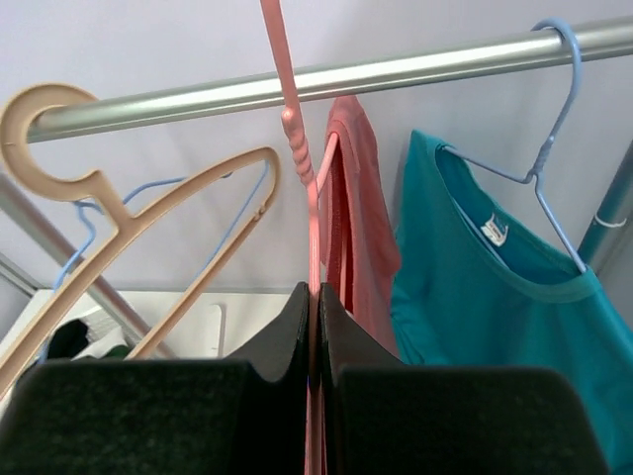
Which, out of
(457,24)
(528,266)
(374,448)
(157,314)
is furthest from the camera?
(157,314)

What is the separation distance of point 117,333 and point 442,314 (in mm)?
532

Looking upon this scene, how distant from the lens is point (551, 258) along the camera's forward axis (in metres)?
0.29

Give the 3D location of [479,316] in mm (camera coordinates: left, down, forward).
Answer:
(-188, 92, 447)

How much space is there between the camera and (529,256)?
1.043 ft

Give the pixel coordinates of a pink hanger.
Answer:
[296, 129]

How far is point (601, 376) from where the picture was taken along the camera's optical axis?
0.27 m

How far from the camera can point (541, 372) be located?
3.4 centimetres

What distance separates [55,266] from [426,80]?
92.4cm

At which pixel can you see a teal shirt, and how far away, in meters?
(495, 328), 0.419 meters

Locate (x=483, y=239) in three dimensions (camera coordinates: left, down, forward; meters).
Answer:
(-0.163, 0.002, 0.378)

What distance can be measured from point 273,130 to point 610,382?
438 mm

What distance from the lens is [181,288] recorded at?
2.806 ft

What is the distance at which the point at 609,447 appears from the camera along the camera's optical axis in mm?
292

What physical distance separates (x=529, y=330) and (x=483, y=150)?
258 mm

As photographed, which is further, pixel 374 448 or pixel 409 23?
pixel 409 23

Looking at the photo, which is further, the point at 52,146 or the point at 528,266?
the point at 52,146

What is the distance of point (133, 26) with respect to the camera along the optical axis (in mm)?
429

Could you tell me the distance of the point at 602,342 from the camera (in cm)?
26.2
